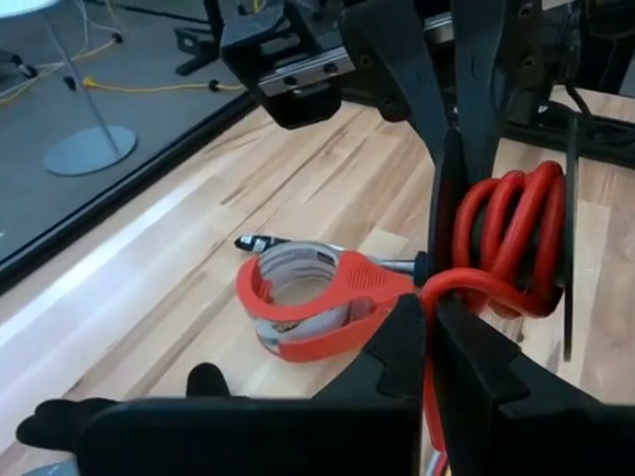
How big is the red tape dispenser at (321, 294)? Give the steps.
Actual size ≈ 11.3 cm
Opposite edges: (250, 315), (398, 273)
Size in pixels = sqrt((398 - 250)^2 + (315 - 273)^2) = 154 px
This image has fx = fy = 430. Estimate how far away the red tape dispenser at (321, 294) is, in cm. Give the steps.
Distance = focal length * actual size / size in pixels = 430 * 11.3 / 154 = 31.6 cm
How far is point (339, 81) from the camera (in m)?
0.196
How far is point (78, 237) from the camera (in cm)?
44.5
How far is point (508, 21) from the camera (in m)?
0.153
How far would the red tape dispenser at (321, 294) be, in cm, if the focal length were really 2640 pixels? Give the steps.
Distance = focal length * actual size / size in pixels = 2640 * 11.3 / 154 = 193.7 cm
